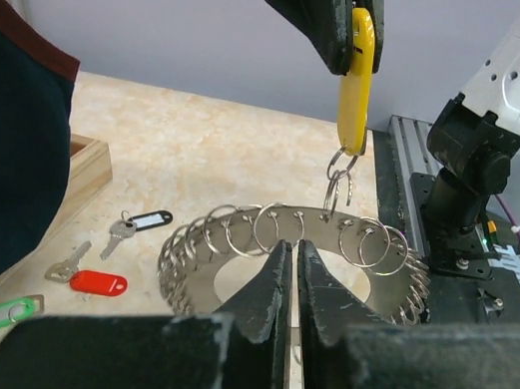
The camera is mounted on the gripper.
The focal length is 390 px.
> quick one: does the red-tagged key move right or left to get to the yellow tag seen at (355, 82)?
right
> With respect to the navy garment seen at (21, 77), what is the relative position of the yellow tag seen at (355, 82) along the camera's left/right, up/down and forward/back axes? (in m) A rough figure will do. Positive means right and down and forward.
[0.19, 0.04, -0.12]
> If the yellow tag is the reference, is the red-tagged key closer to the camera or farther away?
farther
